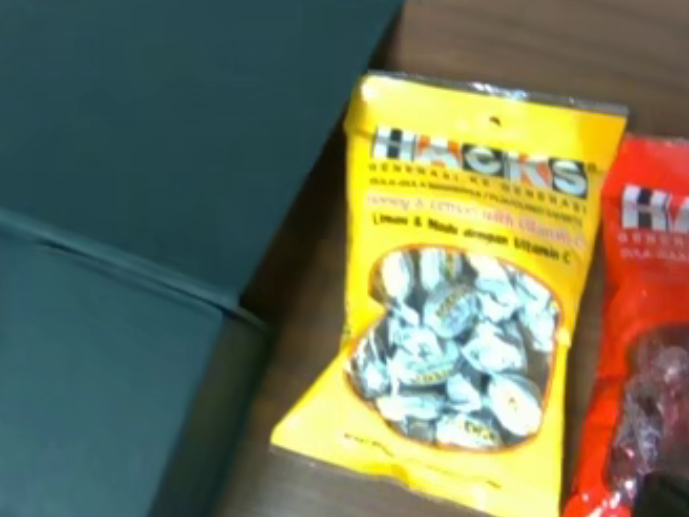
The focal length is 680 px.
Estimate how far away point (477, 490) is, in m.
0.259
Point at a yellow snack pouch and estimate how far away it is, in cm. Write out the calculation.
Pixel: (429, 410)
Edge pixels: (413, 489), (482, 85)
Span in the image = √((482 - 413)² + (489 - 85)²) = 410 px
Actual span ≈ 16.7 cm
Depth = focal length · actual span / span in the image = 680 · 16.7 / 410 = 27.7 cm
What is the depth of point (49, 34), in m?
0.302
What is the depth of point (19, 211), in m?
0.245
